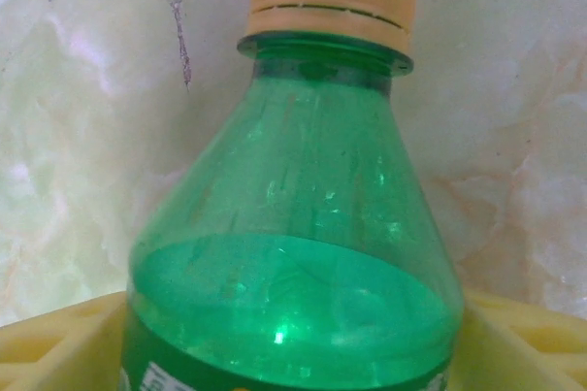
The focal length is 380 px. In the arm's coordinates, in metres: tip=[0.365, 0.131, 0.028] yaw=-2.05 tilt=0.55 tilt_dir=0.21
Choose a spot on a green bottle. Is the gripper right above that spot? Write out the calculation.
Green bottle: pixel (296, 256)
Going straight down, the gripper lands at: (305, 285)
Offset right in the image ≈ 0.017 m (as if seen from straight overhead; perspective puts the point's pixel left of the landing spot)
Offset up in the image ≈ 0.024 m
Image right, in the arm's axes = (cos(yaw), sin(yaw)) = (cos(-2.05), sin(-2.05)) = (-0.461, -0.887)
Image up, in the arm's axes = (-sin(yaw), cos(yaw)) = (0.887, -0.461)
Move = offset right × image right + offset up × image up = 0.017 × (-0.461, -0.887) + 0.024 × (0.887, -0.461) = (0.013, -0.026) m
New position = tip + move = (0.365, 0.131) + (0.013, -0.026) = (0.378, 0.105) m
Distance to move = √(0.013² + (-0.026)²) = 0.029 m
Lined up (within 0.02 m)? 0.029 ≥ 0.02, so no
